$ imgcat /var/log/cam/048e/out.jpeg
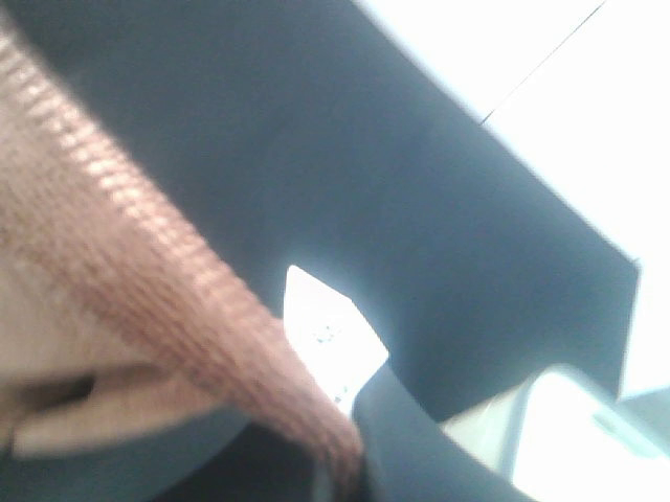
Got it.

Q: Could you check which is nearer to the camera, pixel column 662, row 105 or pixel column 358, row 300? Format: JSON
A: {"result": "pixel column 358, row 300"}
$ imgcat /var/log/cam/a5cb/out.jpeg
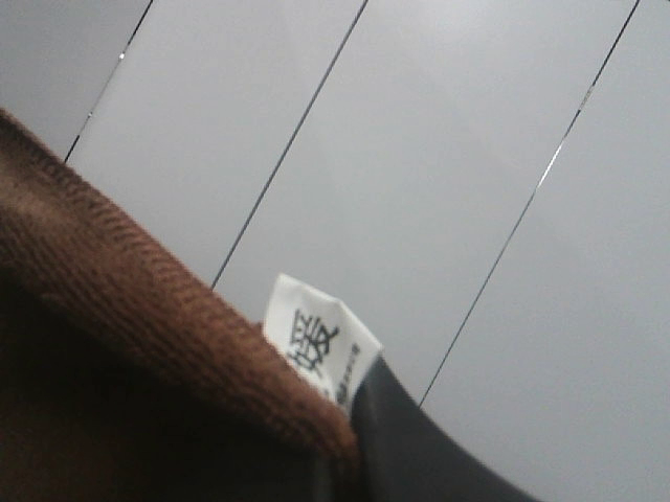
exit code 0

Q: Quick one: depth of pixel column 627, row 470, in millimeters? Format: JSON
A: {"result_mm": 803}
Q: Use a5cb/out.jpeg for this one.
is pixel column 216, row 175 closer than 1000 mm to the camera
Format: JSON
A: {"result": true}
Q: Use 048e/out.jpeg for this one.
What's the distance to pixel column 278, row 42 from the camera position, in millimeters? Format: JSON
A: {"result_mm": 789}
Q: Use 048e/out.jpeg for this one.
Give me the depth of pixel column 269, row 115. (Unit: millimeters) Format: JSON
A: {"result_mm": 717}
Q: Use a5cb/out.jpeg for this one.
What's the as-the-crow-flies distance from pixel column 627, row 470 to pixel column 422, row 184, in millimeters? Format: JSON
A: {"result_mm": 536}
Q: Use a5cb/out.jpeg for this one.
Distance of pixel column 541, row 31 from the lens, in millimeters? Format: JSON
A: {"result_mm": 735}
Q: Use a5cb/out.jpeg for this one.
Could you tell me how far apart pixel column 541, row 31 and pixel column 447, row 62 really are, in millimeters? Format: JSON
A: {"result_mm": 134}
